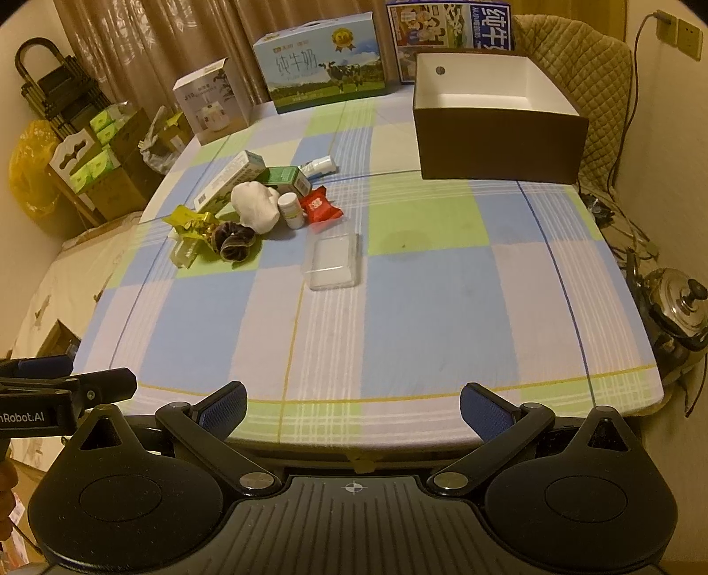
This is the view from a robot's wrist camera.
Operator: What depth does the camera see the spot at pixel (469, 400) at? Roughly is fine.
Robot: 0.12 metres from the camera.
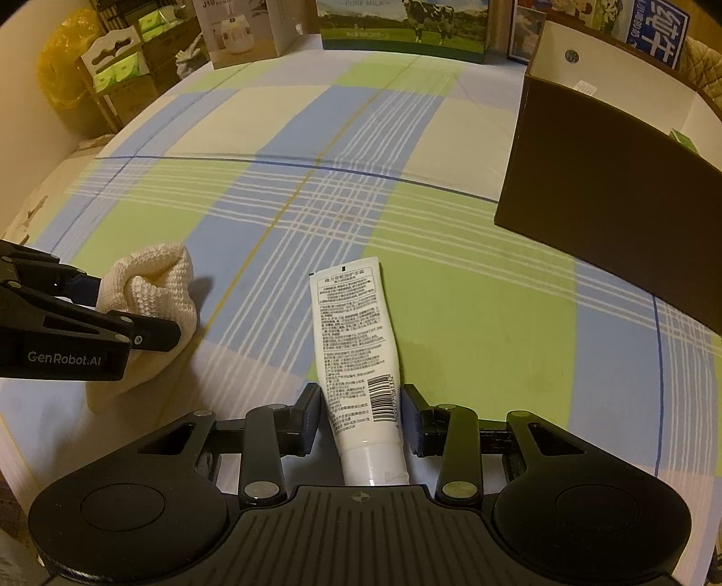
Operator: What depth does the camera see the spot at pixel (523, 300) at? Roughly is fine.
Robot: 0.19 metres from the camera.
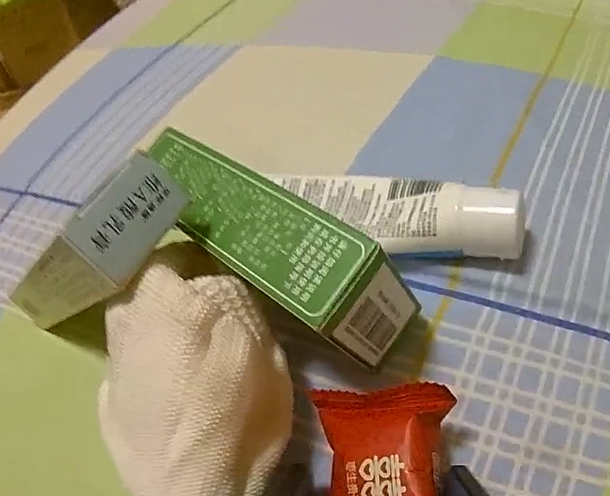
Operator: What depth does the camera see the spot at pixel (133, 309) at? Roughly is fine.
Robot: 0.15 metres from the camera.
